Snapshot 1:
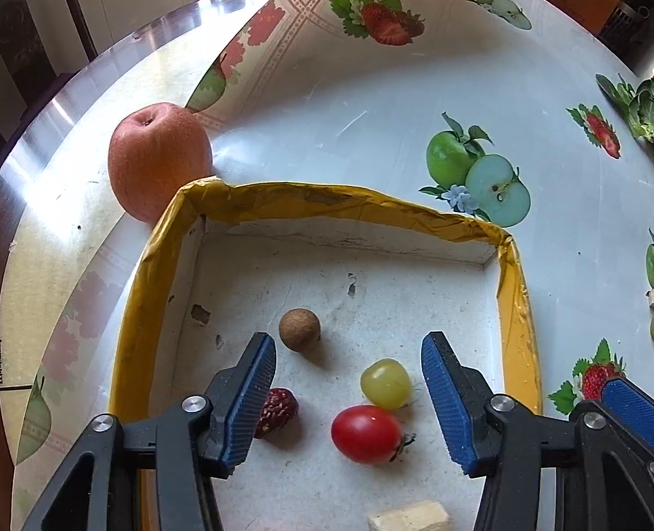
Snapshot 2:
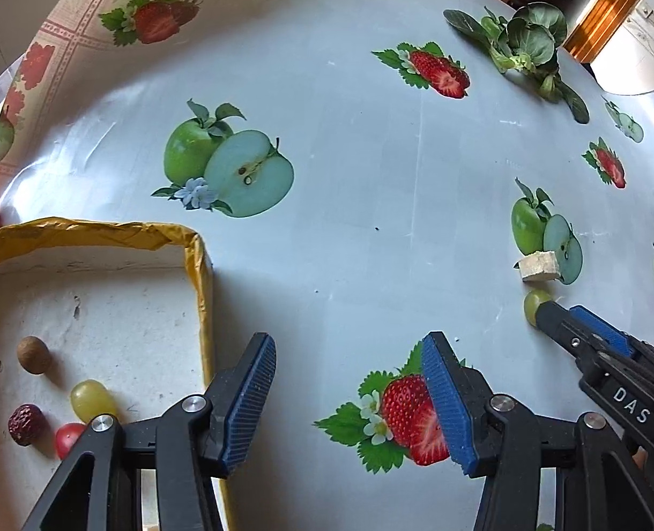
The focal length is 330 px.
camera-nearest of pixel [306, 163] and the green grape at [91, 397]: The green grape at [91, 397]
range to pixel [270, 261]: 0.19 metres
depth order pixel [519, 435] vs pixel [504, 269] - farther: Pixel [504, 269]
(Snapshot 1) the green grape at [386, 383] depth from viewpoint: 0.15 metres
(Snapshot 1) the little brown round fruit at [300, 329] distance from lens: 0.16 metres
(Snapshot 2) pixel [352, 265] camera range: 0.20 metres
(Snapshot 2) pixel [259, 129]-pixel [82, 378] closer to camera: Pixel [82, 378]
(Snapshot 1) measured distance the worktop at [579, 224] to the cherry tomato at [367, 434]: 0.24 metres
